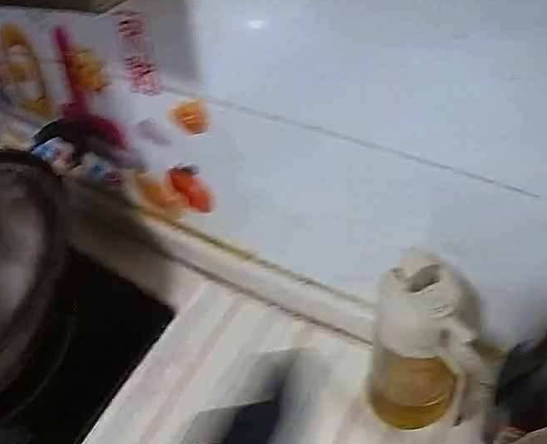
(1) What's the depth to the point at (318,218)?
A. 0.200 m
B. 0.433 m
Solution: B. 0.433 m
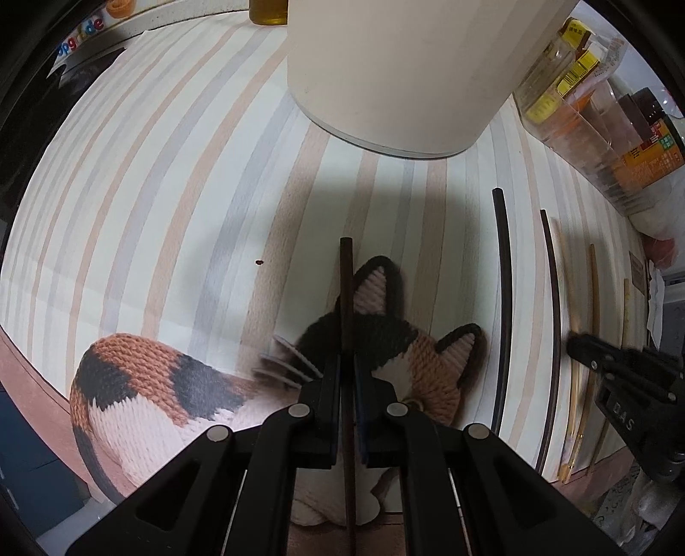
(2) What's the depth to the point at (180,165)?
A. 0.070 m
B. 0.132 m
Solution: B. 0.132 m
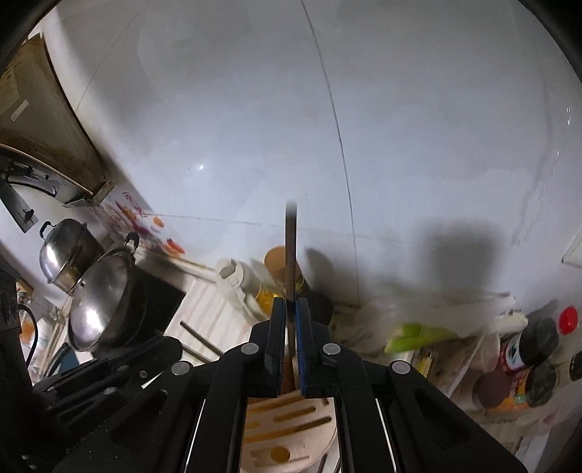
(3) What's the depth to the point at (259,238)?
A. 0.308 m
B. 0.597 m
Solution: A. 0.308 m
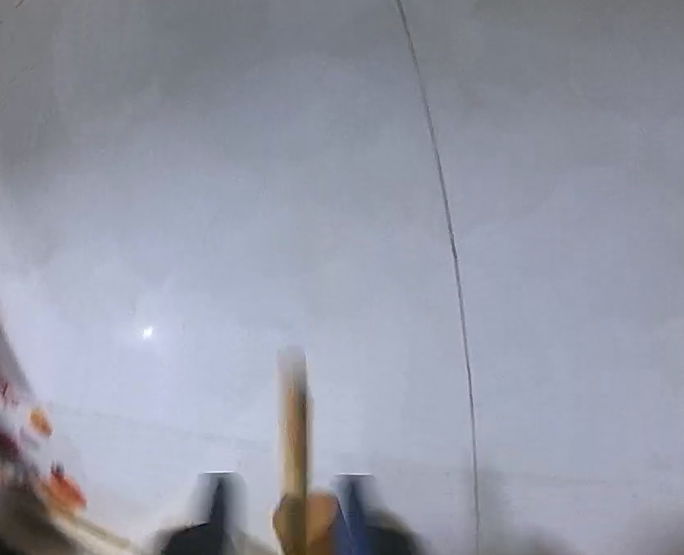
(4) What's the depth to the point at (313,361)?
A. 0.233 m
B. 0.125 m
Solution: A. 0.233 m
